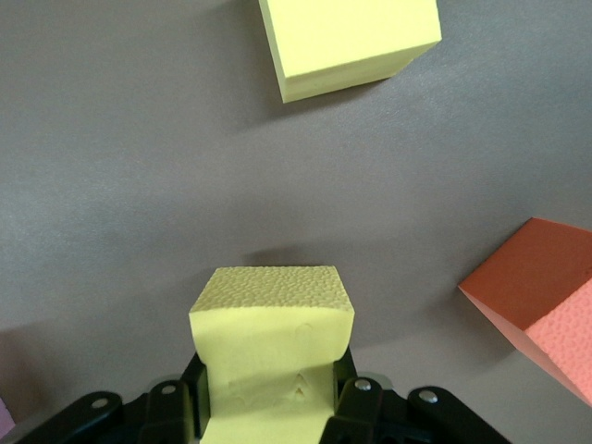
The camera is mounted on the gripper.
pixel [452, 427] camera range ... 9.3 cm
real distance the yellow block at [270, 355] to pixel [344, 193] ... 10.2 cm
pixel [300, 215] depth value ... 20.2 cm
closest between the yellow block at [270, 355] and pixel [381, 228] ... the yellow block at [270, 355]
